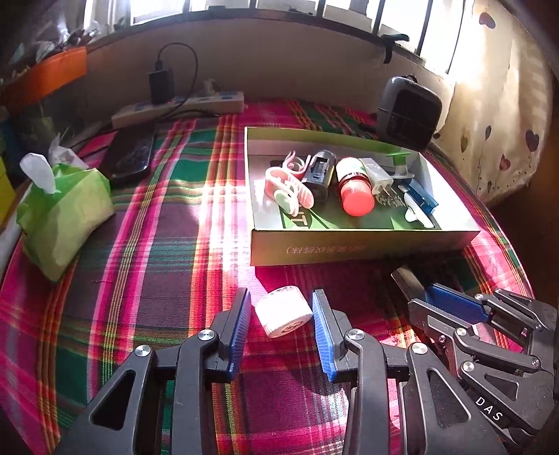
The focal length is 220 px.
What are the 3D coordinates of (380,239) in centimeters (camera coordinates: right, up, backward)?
(6.8, -0.1, -13.3)

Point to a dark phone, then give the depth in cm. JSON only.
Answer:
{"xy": [129, 158], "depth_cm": 19.7}

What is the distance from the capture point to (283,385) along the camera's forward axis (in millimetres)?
97

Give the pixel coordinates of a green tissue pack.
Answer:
(63, 214)

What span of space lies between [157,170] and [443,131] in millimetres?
674

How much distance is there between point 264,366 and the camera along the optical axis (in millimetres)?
103

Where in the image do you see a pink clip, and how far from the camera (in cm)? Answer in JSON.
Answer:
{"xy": [287, 189], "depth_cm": 16.4}

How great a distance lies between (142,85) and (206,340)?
506 millimetres

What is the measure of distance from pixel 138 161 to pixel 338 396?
27.7 centimetres

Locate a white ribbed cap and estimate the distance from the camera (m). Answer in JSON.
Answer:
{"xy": [284, 312], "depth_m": 0.101}

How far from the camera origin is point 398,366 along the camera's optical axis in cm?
6.1

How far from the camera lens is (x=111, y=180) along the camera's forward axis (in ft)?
0.56

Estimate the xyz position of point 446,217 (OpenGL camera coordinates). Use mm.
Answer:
(207, 25, -206)

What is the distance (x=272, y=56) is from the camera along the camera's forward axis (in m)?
0.33

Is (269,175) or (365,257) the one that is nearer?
(365,257)

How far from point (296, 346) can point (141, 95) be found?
525mm

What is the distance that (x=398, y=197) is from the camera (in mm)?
216

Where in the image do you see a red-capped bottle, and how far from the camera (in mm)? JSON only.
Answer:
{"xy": [355, 196], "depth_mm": 163}

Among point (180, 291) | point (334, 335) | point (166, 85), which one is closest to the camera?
point (334, 335)

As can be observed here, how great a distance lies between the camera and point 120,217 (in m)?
0.15

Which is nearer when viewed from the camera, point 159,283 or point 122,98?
point 159,283

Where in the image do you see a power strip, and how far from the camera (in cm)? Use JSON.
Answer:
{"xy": [182, 107], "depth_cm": 28.8}

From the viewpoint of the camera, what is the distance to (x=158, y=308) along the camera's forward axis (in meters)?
0.11
